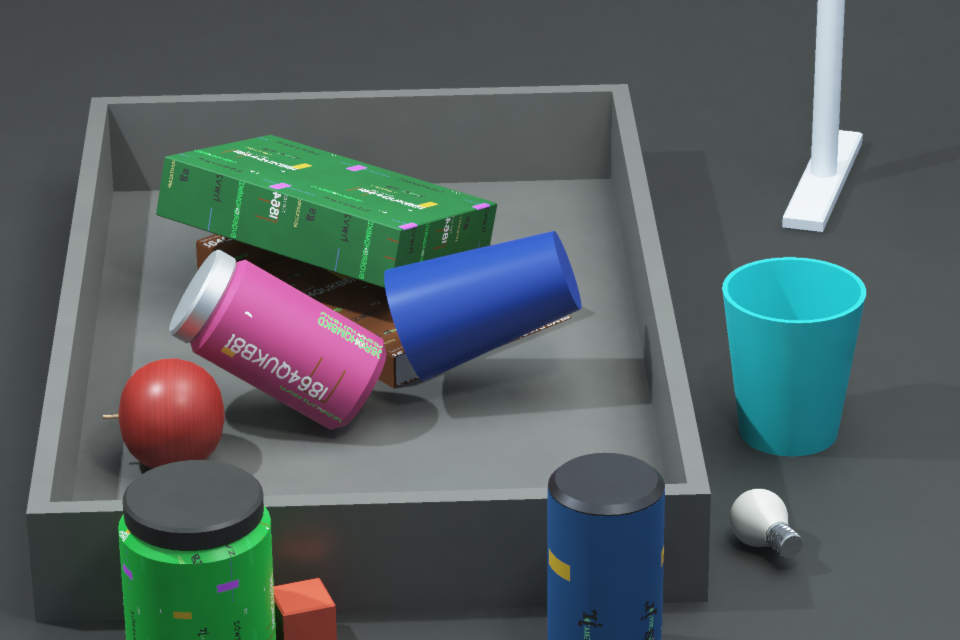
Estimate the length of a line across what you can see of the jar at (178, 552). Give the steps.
Actual span ≈ 8.5 cm
Edge pixels: (120, 555), (271, 548)
Span in pixels = √((271 - 120)² + (555 - 548)²) = 151 px
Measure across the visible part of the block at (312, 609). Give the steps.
Actual span ≈ 3.5 cm
Edge pixels: (275, 611), (335, 608)
Span in pixels = √((335 - 275)² + (611 - 608)²) = 60 px
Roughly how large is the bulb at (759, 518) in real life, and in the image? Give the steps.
Actual span ≈ 4.1 cm
Edge pixels: (731, 508), (792, 530)
Span in pixels = √((792 - 731)² + (530 - 508)²) = 65 px
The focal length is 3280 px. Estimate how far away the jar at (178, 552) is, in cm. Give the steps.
Depth = focal length · actual span / span in pixels = 3280 · 8.5 / 151 = 184.6 cm
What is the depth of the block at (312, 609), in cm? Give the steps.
Depth = focal length · actual span / span in pixels = 3280 · 3.5 / 60 = 191.3 cm
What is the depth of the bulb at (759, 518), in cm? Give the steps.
Depth = focal length · actual span / span in pixels = 3280 · 4.1 / 65 = 206.9 cm
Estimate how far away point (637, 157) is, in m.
2.337
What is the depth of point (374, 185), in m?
2.275
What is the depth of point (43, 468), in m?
1.955
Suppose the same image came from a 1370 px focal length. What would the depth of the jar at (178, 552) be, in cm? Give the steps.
Depth = focal length · actual span / span in pixels = 1370 · 8.5 / 151 = 77.1 cm
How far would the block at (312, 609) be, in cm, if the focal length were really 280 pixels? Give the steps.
Depth = focal length · actual span / span in pixels = 280 · 3.5 / 60 = 16.3 cm
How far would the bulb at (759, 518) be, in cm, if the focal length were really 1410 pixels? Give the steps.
Depth = focal length · actual span / span in pixels = 1410 · 4.1 / 65 = 88.9 cm
